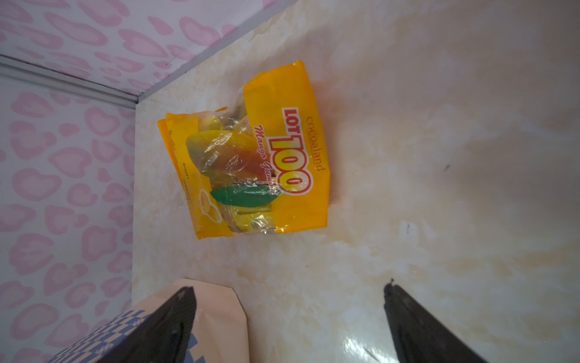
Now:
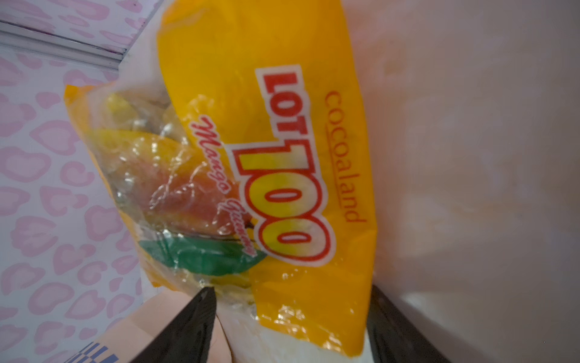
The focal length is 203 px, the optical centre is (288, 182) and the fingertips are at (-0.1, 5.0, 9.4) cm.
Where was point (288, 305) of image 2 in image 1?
[290, 218]
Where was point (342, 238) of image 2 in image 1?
[315, 178]
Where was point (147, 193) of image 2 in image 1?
[226, 160]
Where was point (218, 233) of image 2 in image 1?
[257, 181]
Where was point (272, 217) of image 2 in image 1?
[284, 170]
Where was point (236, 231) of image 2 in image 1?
[267, 179]
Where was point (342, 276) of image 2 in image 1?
[315, 199]
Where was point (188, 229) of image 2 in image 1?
[242, 180]
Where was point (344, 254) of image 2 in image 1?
[316, 187]
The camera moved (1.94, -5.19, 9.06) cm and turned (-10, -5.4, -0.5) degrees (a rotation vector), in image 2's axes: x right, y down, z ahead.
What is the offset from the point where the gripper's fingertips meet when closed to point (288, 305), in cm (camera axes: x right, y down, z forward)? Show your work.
In image 1: (290, 218)
Lens distortion: small
Without the rotation = (290, 218) rotated by (10, 5.4, 0.5) degrees = (309, 182)
Shift in y = 182 - 305 = -123 px
Pixels from centre = 182 - 182 = 0 px
Depth = (focal length * move down - pixels from centre * move ahead) / shift = (203 * (-5.19) - 0 * 9.06) / (-123) = (-1053.57 - 0) / (-123) = -1053.57 / (-123) = 8.6 cm
Right of the camera ≈ 0.0 cm
Down from the camera ≈ 4.8 cm
Offset = (right, down, depth) - fingertips = (0.0, 4.8, 8.6) - (-0.1, 5.0, 9.4) = (0.1, -0.2, -0.8) cm
Between the fingers? yes
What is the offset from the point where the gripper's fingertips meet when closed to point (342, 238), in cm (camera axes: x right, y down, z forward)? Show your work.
In image 1: (315, 178)
Lens distortion: small
Without the rotation = (315, 178) rotated by (10, 5.4, 0.5) degrees = (336, 142)
Shift in y = 142 - 238 = -96 px
Pixels from centre = 142 - 182 = -40 px
Depth = (focal length * move down - pixels from centre * move ahead) / shift = (203 * (-5.19) - (-40) * 9.06) / (-96) = (-1053.57 - (-362.4)) / (-96) = -691.17 / (-96) = 7.2 cm
Right of the camera = (x - centre x) * depth / focal length = (342 - 288) * 7.2 / 203 = 1.9 cm
Down from the camera = (y - centre y) * depth / focal length = (238 - 182) * 7.2 / 203 = 2.0 cm
Offset = (right, down, depth) - fingertips = (1.9, 2.0, 7.2) - (-0.1, 5.0, 9.4) = (2.0, -3.0, -2.2) cm
Between the fingers? no
